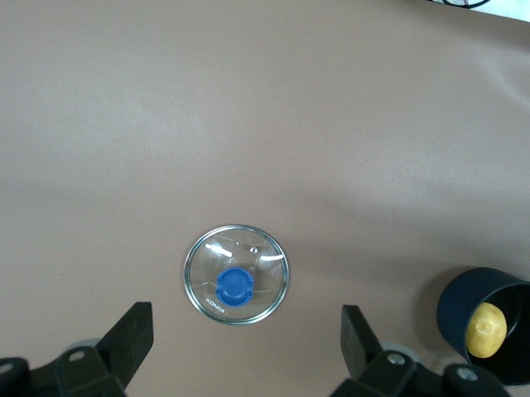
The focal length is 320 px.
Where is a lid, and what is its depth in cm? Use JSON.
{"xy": [236, 268], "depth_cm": 48.5}
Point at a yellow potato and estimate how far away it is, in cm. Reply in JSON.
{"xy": [489, 328], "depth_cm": 51.5}
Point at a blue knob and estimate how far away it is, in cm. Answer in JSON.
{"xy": [234, 291], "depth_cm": 48.4}
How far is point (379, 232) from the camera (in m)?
0.538
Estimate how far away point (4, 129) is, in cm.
48.5
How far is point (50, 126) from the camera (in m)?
0.488
